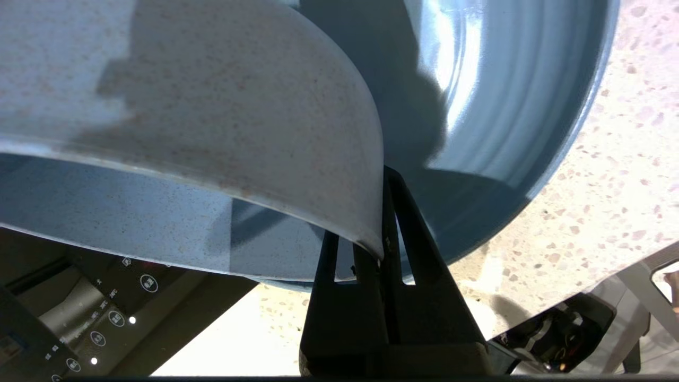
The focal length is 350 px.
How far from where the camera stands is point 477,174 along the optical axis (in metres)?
0.137

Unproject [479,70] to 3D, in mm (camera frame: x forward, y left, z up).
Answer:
(133, -55, 49)

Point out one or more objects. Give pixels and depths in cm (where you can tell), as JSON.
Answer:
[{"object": "light-blue plate", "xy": [504, 105], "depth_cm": 12.9}, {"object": "speckled countertop", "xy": [610, 186]}, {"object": "speckled blue bowl", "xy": [212, 105]}]

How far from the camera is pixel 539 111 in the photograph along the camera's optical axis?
0.117 m

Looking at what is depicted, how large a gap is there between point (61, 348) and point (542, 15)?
0.369 metres

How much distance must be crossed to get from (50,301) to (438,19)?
0.312 m

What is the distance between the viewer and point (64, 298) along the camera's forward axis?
0.806 feet

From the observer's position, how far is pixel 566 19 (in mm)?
105

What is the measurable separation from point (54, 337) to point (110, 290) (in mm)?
89

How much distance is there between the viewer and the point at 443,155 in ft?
0.487

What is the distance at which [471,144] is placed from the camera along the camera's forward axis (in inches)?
5.50

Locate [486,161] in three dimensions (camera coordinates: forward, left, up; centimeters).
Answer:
(13.5, -5.8, 1.4)

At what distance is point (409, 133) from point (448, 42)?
0.128 ft

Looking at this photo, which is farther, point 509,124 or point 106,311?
point 106,311

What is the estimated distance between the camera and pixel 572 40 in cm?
10.5

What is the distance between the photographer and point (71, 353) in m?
0.264

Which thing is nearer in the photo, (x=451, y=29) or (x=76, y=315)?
(x=451, y=29)
